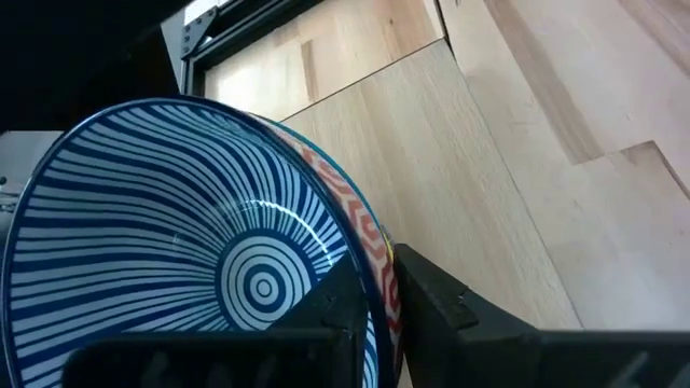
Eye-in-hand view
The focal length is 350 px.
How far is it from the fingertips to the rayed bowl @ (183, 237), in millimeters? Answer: 89 millimetres.
